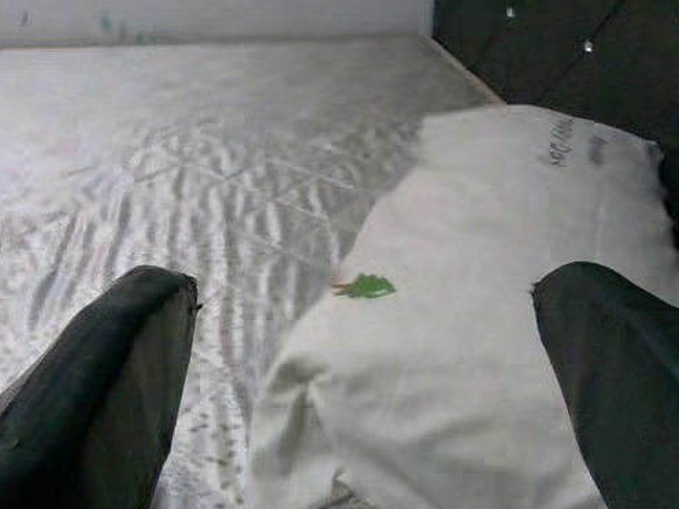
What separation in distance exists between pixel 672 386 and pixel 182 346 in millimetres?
75

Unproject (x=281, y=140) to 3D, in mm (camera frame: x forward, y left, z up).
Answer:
(981, 103, 200)

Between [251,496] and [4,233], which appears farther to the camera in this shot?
[4,233]

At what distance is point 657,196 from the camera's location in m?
0.61

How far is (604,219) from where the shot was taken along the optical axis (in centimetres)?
51.8

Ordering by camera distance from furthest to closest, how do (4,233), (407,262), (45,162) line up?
(45,162)
(4,233)
(407,262)

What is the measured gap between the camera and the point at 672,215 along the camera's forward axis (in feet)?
2.45

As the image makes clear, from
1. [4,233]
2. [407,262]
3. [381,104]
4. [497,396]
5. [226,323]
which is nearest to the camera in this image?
[497,396]

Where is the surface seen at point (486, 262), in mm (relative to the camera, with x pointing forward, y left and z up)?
(464, -121, -6)

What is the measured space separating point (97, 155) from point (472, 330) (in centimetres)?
74.0

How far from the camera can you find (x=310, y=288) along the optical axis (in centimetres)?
66.6

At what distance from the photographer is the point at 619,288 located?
0.09 meters

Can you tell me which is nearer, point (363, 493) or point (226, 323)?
point (363, 493)

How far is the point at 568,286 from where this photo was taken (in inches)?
3.79

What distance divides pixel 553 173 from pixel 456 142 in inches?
5.24

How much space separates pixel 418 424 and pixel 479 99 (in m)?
0.90

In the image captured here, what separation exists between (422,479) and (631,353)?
36.7 centimetres

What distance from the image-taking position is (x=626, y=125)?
2.677 feet

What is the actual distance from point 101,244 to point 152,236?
0.06 meters

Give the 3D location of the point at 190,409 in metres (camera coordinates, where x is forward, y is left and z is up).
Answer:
(0.518, 0.138, -0.144)

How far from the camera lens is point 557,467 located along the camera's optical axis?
1.219ft

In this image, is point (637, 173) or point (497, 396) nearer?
point (497, 396)

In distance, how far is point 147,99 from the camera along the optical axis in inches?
43.84
